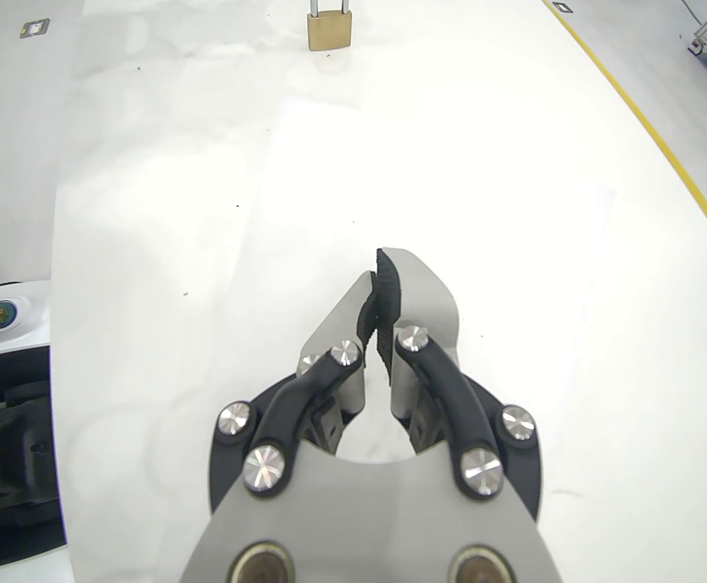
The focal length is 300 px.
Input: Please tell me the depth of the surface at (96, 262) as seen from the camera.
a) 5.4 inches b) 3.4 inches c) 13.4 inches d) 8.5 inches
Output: d
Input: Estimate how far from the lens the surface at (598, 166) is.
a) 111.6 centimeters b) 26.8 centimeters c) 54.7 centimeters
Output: b
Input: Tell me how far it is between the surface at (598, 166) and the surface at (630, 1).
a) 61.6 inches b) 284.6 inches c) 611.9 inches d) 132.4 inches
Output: d
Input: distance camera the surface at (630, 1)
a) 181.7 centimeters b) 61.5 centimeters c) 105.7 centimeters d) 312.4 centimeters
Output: a
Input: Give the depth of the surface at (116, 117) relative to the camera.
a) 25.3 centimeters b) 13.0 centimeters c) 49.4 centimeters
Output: a
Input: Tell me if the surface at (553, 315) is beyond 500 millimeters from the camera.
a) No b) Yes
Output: a
